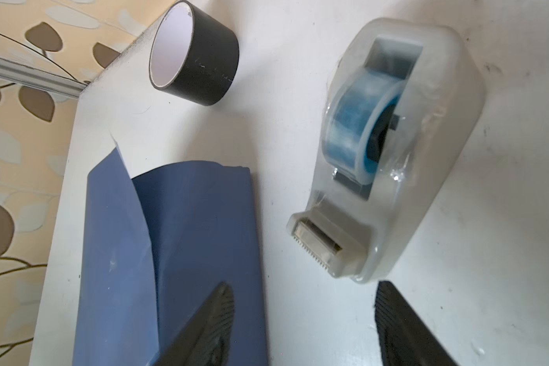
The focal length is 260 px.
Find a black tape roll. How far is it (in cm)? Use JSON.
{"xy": [195, 45], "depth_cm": 22.8}
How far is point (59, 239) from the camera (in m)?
0.54
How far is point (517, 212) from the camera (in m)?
0.12
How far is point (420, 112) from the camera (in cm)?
10.3
